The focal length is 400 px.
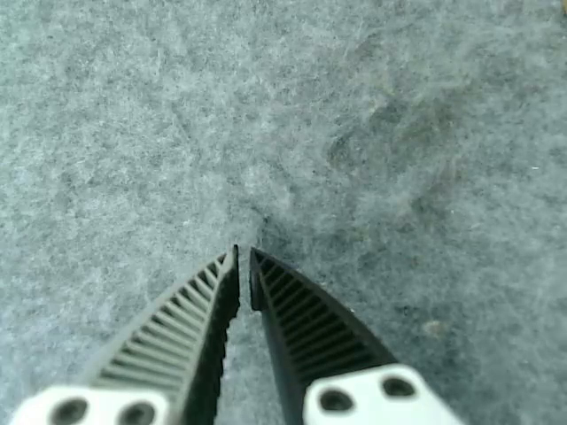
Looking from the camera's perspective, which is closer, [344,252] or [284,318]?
[284,318]

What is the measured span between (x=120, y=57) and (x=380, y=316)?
14.1cm

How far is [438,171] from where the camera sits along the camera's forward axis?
148 mm

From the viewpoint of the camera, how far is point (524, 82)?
0.501 ft

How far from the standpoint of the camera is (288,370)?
0.084 metres

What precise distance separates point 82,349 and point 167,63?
112 millimetres

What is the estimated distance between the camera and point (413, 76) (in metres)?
0.156

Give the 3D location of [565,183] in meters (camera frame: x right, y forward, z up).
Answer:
(0.102, 0.144, 0.012)

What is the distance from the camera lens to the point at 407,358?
0.136 metres

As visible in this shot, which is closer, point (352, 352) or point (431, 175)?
point (352, 352)

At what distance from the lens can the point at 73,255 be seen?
14.7cm

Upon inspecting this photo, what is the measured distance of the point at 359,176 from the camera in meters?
0.149

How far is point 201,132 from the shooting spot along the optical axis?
154 mm

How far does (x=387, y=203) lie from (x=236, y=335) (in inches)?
2.83

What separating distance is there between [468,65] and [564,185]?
0.057 meters

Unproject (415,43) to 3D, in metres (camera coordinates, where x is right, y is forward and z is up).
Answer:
(0.052, 0.158, 0.069)

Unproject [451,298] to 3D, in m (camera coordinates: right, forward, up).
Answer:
(0.059, 0.140, -0.028)

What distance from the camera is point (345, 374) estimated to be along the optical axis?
79 mm

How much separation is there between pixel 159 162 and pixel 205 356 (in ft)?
0.285

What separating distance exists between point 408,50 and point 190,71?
86 mm
